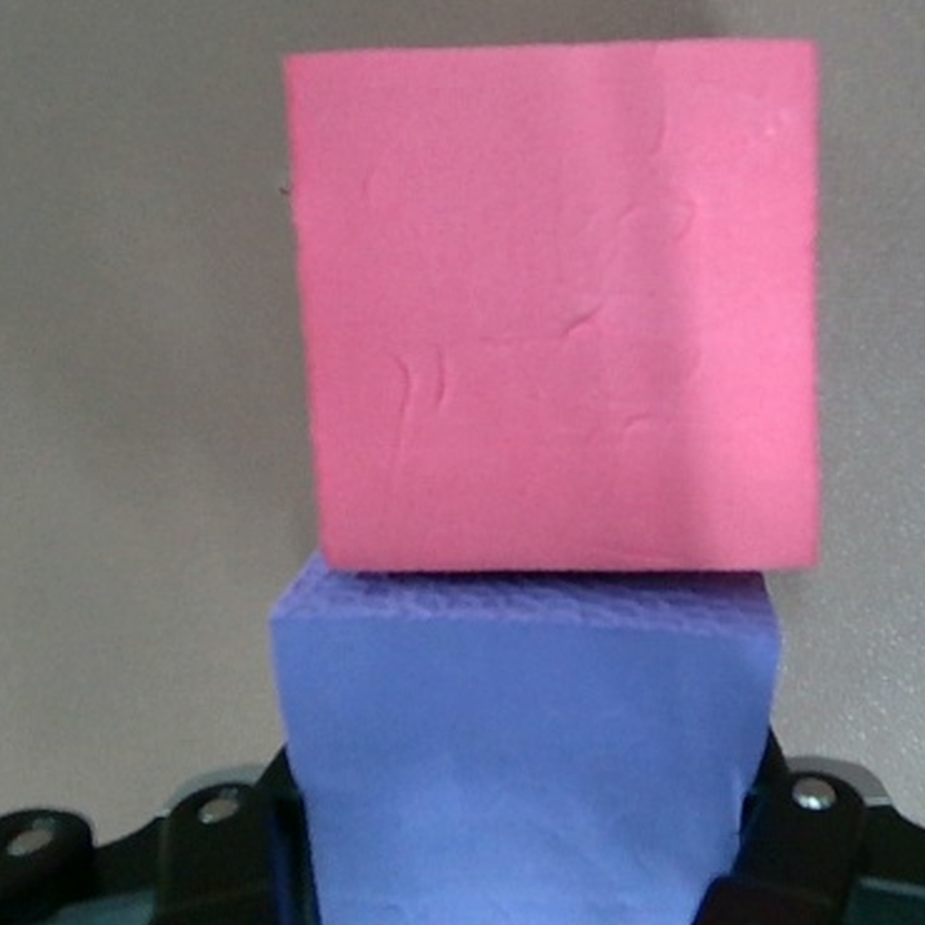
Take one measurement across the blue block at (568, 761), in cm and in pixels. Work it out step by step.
Real size ≈ 5.5 cm
Edges: (289, 751), (752, 769)
Size in the image = √((752 - 289)² + (769 - 751)²) = 463 px
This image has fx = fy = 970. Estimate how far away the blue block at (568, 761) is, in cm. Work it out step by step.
Depth = focal length · real size / size in the image = 970 · 5.5 / 463 = 11.5 cm
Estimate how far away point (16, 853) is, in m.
0.103
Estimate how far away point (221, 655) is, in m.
0.184
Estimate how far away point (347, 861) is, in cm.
11.9
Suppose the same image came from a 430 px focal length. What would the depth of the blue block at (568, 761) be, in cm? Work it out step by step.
Depth = focal length · real size / size in the image = 430 · 5.5 / 463 = 5.1 cm
